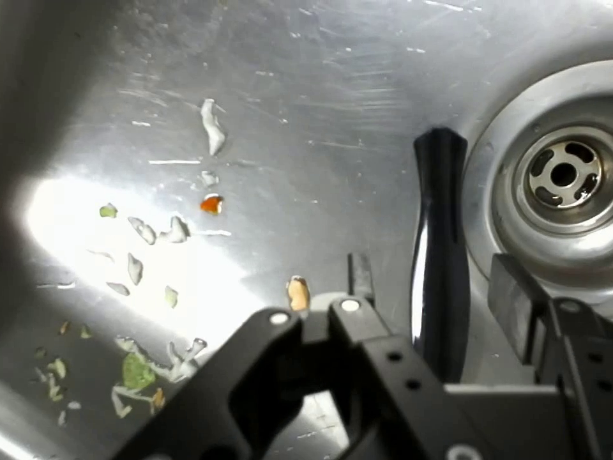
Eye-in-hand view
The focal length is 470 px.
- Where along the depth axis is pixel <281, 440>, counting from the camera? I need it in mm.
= 255
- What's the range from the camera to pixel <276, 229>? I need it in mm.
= 215
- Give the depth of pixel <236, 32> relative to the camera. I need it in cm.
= 19.0
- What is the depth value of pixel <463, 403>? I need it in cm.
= 8.7
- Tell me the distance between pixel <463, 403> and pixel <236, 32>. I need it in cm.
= 16.3
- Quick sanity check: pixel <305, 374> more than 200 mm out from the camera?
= Nope
